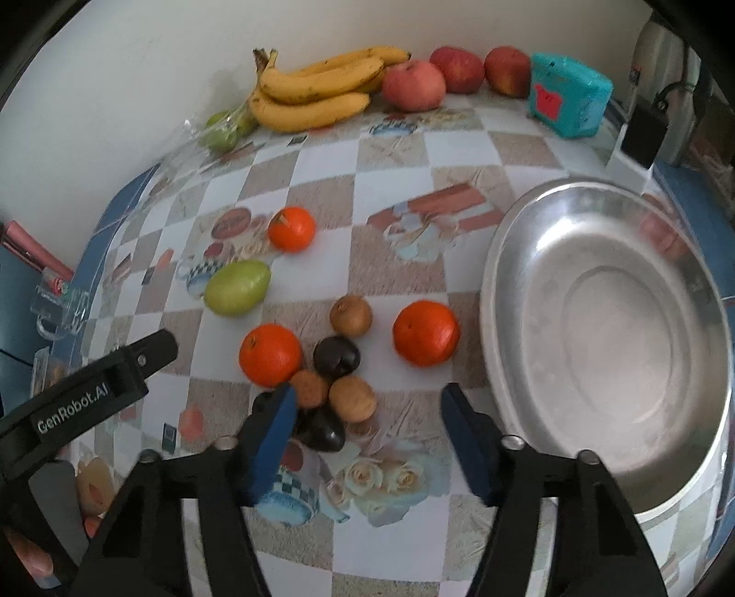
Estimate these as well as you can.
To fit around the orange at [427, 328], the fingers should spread 3.5 centimetres.
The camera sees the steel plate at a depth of 13.8 centimetres.
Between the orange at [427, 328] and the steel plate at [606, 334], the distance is 13.0 centimetres.
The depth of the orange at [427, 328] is 13.8 centimetres.
